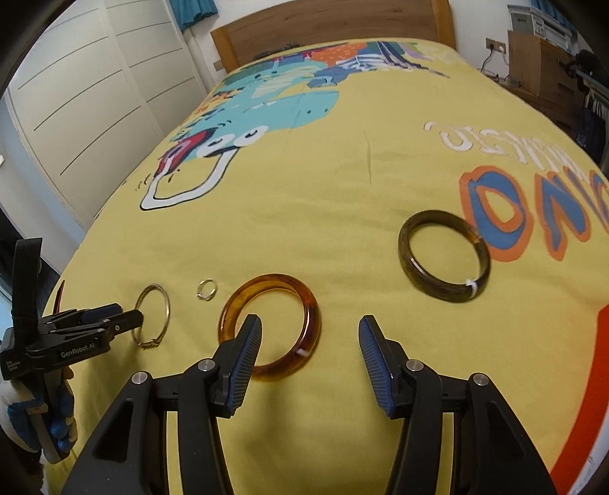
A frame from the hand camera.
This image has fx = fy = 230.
The 3D distance between the spot at pixel 231,236 and the spot at pixel 187,241 comes to 6.6 cm.
The depth of the spot at pixel 359,216 is 18.8 cm.
The estimated distance from the spot at pixel 177,320 to the spot at pixel 359,216 is 18.3 cm.
The depth of the spot at pixel 485,168 is 18.7 cm.
The camera depth at the spot at pixel 471,323 is 11.9 cm.
The camera is separated from the spot at pixel 231,236 by 21.8 cm.
Along the camera's viewing axis, the spot at pixel 177,320 is 18.2 cm out.
The distance between the lens and the spot at pixel 156,302 is 20.1 cm.
